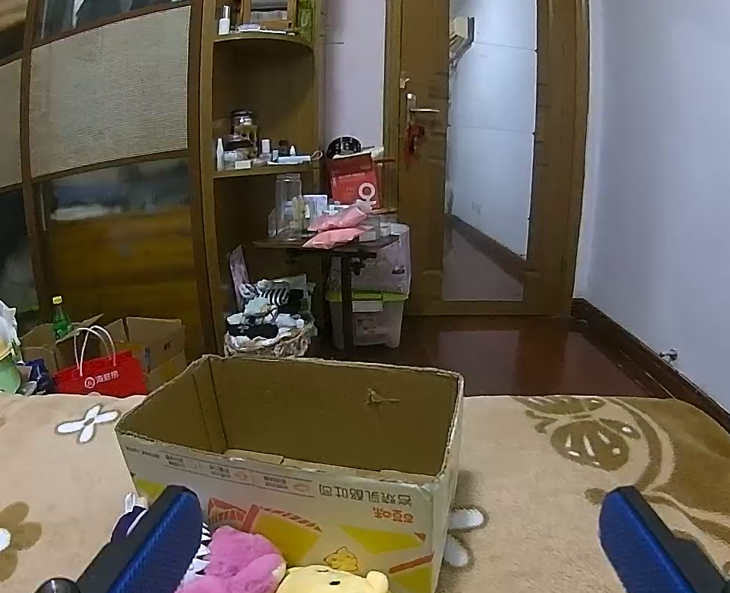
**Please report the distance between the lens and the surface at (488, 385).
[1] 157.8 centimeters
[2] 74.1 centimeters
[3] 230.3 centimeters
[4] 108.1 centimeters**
1

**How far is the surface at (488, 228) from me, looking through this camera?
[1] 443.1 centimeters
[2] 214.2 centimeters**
2

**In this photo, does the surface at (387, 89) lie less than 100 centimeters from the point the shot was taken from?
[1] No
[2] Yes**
1

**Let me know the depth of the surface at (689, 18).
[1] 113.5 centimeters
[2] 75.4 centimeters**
1

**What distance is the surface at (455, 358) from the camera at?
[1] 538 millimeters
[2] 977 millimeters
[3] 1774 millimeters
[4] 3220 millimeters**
3

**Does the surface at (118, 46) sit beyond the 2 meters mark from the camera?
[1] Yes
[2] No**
2

